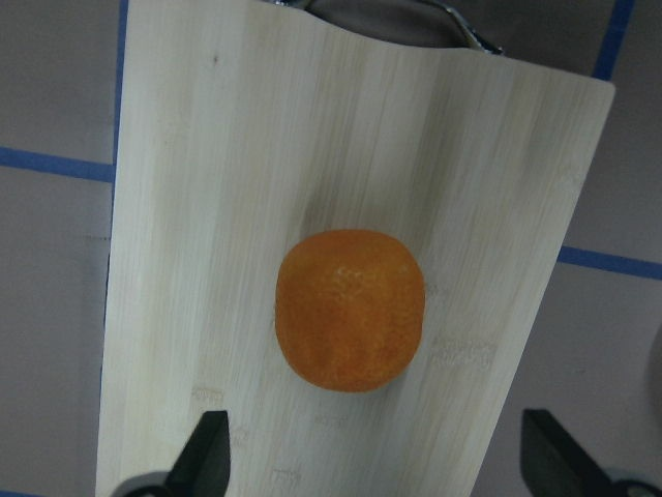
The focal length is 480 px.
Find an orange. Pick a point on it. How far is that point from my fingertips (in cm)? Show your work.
Where the fingertips would meet: pixel (370, 422), depth ≈ 16.0 cm
Orange: pixel (350, 292), depth ≈ 20.0 cm
Forward = object depth − fingertip depth = 20.0 − 16.0 = 4.0 cm
Right of the fingertips ≈ -0.6 cm
Down from the fingertips ≈ -4.0 cm
Total distance = √(forward² + right² + down²) = √(4.0² + (-0.6)² + (-4.0)²) = 5.7 cm
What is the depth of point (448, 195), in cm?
25.5
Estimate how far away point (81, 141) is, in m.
0.249
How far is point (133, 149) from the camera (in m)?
0.244
